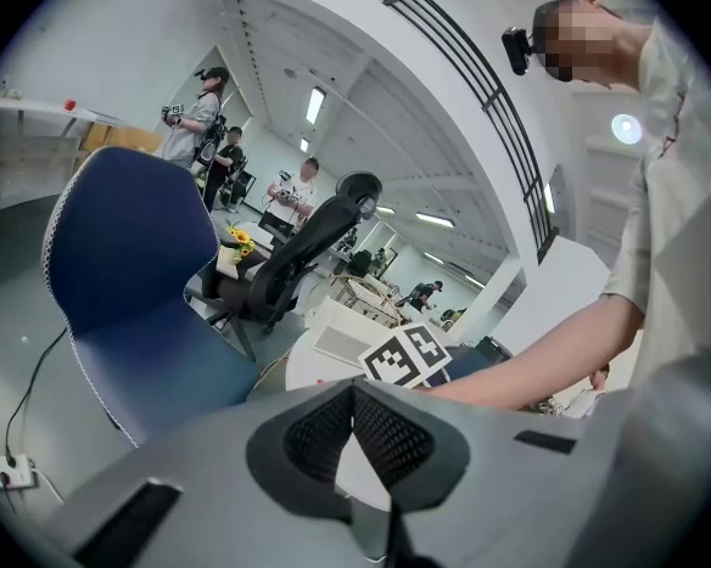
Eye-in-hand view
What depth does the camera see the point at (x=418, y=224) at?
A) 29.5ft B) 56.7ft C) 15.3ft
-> C)
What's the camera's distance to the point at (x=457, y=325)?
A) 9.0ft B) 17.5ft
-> A)
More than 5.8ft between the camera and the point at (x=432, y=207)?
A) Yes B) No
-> A)
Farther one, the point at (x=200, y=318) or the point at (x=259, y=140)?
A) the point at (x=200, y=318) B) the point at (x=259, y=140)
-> B)
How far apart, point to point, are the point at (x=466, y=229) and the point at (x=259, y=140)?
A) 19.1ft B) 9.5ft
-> A)
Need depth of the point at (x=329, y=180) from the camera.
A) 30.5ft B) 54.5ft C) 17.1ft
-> C)
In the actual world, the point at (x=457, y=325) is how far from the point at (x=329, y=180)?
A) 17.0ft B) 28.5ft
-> A)
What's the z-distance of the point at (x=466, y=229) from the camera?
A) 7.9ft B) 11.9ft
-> B)
